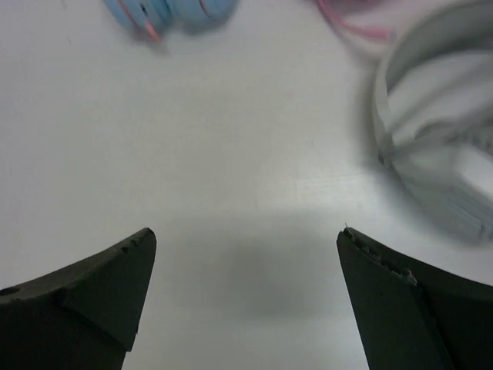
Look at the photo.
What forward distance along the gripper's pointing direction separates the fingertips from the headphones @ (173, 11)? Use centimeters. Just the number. 27.1
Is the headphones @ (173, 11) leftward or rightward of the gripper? left
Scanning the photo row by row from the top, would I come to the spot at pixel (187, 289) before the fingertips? no
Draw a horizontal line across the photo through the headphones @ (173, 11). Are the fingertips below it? yes
